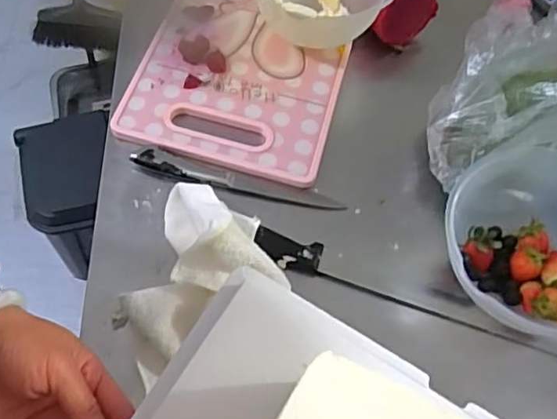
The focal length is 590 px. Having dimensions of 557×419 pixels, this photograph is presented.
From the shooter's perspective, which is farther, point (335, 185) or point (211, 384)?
point (335, 185)

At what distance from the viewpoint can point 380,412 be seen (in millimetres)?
298

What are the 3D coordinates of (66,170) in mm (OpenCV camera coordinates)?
(-436, -80, 1172)

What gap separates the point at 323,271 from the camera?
56.1 centimetres

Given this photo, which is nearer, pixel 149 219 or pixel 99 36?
pixel 149 219

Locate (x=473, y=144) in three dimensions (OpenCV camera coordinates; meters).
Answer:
(0.169, -0.059, 0.535)

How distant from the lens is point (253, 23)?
68.0cm

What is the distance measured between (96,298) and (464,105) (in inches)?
14.61

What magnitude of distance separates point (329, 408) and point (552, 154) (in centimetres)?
35.0

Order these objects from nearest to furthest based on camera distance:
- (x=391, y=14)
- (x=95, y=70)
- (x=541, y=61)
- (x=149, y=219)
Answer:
(x=541, y=61) < (x=149, y=219) < (x=391, y=14) < (x=95, y=70)

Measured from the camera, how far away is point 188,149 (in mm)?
600

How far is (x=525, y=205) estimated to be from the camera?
1.898ft

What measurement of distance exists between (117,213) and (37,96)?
3.416 ft

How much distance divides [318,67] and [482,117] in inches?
8.05

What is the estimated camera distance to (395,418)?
0.974 ft

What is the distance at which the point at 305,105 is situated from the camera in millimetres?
637

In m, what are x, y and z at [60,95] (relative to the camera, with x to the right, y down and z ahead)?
(-0.562, -0.293, 1.448)

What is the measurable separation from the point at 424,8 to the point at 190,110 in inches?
11.42

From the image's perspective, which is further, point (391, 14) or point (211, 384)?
point (391, 14)

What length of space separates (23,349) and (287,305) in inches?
6.76

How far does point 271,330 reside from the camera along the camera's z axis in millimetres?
397

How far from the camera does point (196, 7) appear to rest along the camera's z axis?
68.9 centimetres

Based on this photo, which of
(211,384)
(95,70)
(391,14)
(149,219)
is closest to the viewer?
(211,384)
